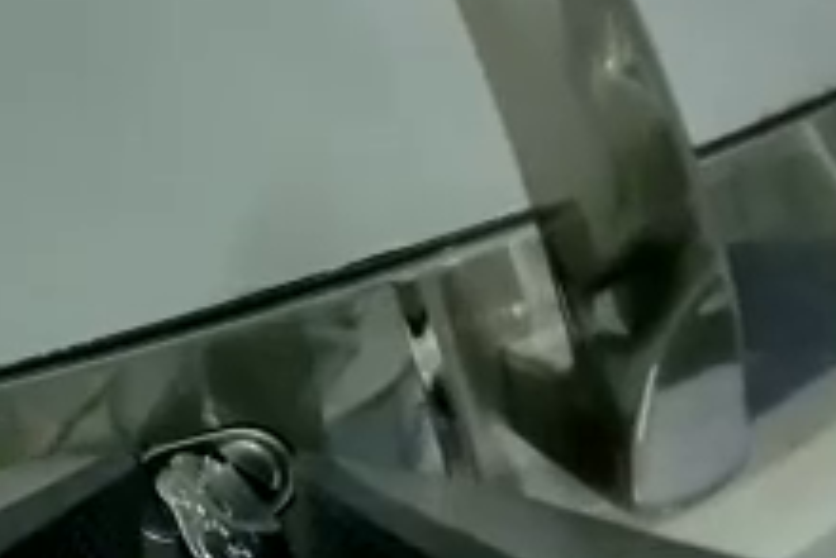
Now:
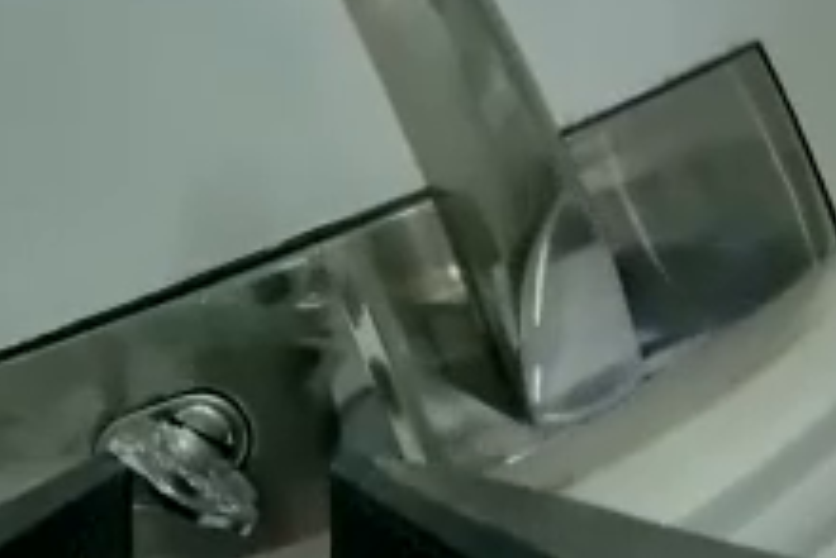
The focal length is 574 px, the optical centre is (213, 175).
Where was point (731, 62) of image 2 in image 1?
[826, 105]
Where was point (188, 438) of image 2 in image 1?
[225, 472]
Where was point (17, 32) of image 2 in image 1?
[66, 14]
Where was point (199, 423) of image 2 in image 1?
[241, 458]
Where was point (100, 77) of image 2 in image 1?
[155, 70]
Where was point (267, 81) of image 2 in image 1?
[339, 87]
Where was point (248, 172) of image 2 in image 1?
[312, 187]
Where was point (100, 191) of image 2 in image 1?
[148, 195]
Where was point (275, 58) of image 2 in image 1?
[348, 63]
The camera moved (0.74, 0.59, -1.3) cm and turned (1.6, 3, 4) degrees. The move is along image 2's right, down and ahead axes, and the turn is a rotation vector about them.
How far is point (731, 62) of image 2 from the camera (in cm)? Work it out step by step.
In image 1: (826, 105)
Lens distortion: too large to triangulate
Depth by eye: about 13.8 cm
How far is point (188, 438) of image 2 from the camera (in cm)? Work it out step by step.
In image 1: (225, 472)
Lens distortion: too large to triangulate
Depth by eye: about 12.4 cm
